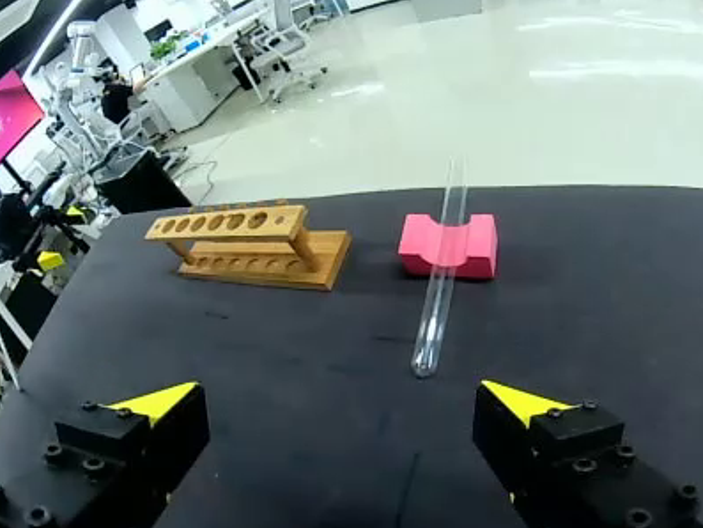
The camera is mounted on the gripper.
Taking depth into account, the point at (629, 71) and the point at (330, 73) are 2.42 m apart.
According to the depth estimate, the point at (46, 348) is 0.54 m from the camera.
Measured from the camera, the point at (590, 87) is 1.67 m away.
